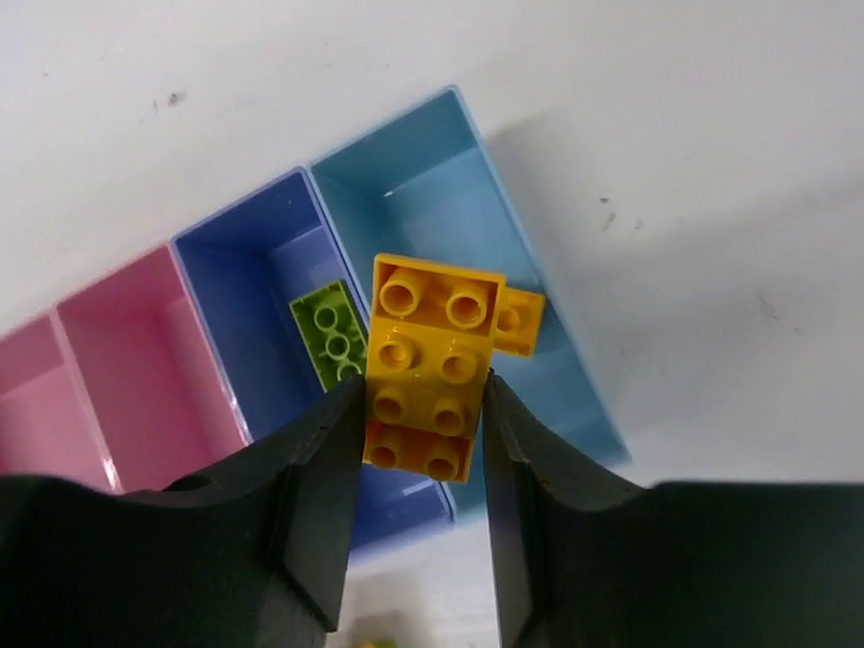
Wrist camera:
Approaching the lime green brick at (330, 338) to sweep it over to the small orange brick at (523, 320): come at it from the left or right, in camera terms?
A: right B: left
Answer:
B: left
If the small orange brick at (523, 320) rolls and bumps the lime green brick at (330, 338), does the lime green brick at (330, 338) get pushed right or left as the camera sees it?
A: right B: left
Answer:
B: left
If air were blown at the dark blue bin at (245, 270) from the photo's middle outward, which way would the dark blue bin at (245, 270) be pushed, left or right?
A: left B: right
Answer:
A: left
